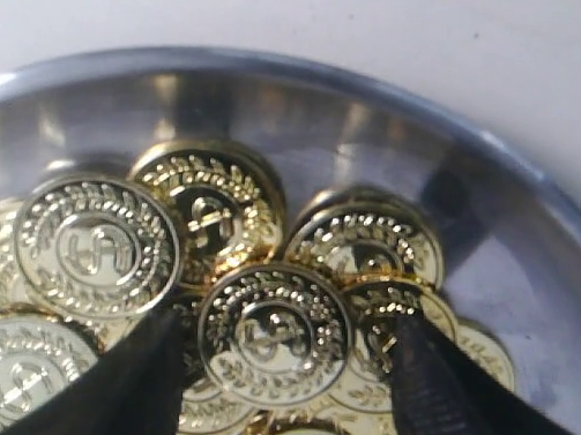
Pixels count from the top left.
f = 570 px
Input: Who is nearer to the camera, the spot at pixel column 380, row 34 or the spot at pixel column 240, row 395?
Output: spot at pixel column 380, row 34
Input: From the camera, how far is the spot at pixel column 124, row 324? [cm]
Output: 12.4
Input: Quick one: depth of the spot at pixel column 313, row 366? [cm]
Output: 12.6
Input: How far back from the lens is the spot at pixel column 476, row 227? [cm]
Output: 11.5
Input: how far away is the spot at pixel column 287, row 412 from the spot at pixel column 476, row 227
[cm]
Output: 5.9
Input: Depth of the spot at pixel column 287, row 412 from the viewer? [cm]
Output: 13.0
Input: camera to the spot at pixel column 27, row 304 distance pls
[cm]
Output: 12.3
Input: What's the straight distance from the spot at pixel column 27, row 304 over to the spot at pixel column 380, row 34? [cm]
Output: 9.2
